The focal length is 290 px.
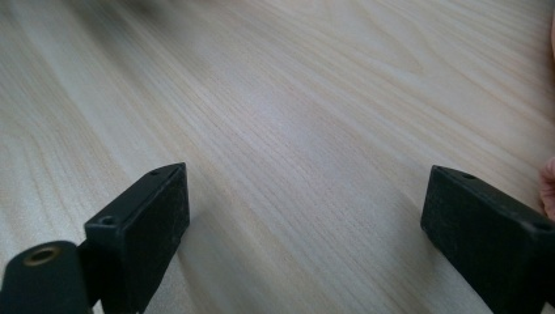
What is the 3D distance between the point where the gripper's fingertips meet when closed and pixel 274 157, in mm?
12

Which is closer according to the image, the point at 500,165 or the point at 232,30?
the point at 500,165

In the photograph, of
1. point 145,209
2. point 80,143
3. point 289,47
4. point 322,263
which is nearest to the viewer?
point 145,209

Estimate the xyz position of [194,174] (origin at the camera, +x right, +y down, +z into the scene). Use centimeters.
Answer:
(-3.2, 0.7, 11.1)

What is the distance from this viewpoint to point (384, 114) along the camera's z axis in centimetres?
12.5

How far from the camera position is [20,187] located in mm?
108

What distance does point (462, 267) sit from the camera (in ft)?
0.235

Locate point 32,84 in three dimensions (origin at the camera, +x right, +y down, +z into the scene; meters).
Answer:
(-0.115, -0.034, 0.133)

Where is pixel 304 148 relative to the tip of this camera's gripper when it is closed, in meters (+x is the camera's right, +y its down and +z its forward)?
(0.002, -0.010, 0.005)

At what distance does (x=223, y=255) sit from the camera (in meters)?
0.097

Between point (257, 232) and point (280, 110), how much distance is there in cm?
5.4

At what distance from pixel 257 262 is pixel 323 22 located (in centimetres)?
12.8

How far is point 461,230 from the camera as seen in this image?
7.2 cm

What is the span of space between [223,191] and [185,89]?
2.16 inches

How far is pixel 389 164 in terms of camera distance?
11.4 centimetres

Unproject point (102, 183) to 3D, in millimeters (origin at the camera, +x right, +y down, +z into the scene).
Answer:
(-67, 10, 109)

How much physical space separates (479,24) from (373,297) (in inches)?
6.17

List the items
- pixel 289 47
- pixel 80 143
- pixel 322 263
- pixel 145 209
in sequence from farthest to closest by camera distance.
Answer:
pixel 289 47 → pixel 80 143 → pixel 322 263 → pixel 145 209

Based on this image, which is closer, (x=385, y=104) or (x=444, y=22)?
(x=385, y=104)

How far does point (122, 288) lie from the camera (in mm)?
57

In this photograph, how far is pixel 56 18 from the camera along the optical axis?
0.511ft

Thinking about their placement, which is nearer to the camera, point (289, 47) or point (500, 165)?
point (500, 165)

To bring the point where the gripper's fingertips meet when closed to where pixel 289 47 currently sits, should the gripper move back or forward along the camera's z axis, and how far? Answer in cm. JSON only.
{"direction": "forward", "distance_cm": 3.3}

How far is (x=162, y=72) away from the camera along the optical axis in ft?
0.447

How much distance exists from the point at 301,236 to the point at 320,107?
57 millimetres

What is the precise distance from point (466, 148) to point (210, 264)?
0.111 meters

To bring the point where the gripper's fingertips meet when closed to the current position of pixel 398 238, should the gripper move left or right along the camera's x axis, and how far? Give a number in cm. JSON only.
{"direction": "right", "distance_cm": 3.4}
